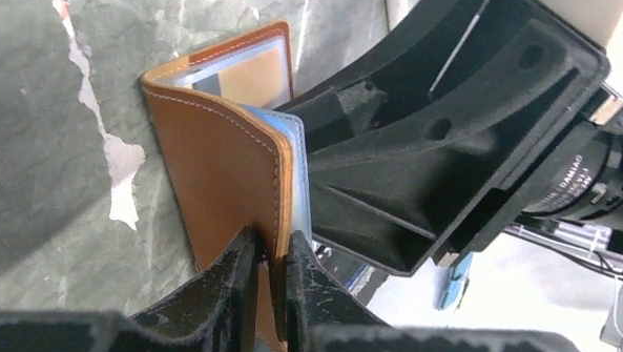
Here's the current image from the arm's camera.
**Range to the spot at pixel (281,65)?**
It's 21.0 centimetres away.

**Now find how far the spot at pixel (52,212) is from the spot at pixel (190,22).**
Best guess: 8.2 centimetres.

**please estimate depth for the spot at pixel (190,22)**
Somewhere near 16.7 centimetres.

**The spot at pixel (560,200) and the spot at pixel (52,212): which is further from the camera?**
Farther: the spot at pixel (560,200)

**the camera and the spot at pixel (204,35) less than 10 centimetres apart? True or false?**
false

